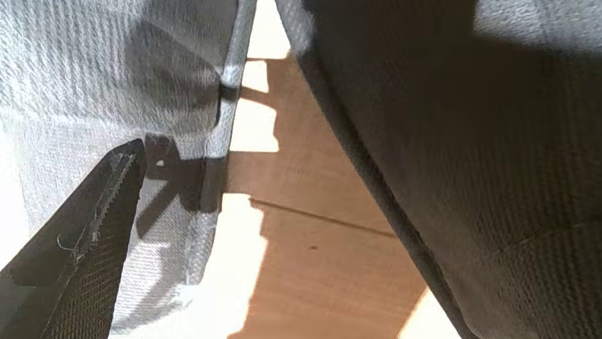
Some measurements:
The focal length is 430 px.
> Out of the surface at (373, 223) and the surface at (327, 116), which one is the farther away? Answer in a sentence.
Of the surface at (373, 223) and the surface at (327, 116), the one farther from the camera is the surface at (373, 223).
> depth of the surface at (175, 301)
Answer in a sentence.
Relative to the camera, the surface at (175, 301) sits at a depth of 188 mm.
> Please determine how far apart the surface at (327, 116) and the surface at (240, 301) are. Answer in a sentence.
Taking depth into account, the surface at (327, 116) and the surface at (240, 301) are 102 mm apart.
